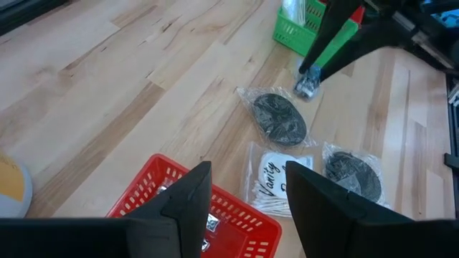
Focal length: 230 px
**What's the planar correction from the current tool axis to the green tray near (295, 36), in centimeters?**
10.9 centimetres to the right / 7.5 centimetres up

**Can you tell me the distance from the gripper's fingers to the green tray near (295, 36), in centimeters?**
Roughly 39.3 centimetres

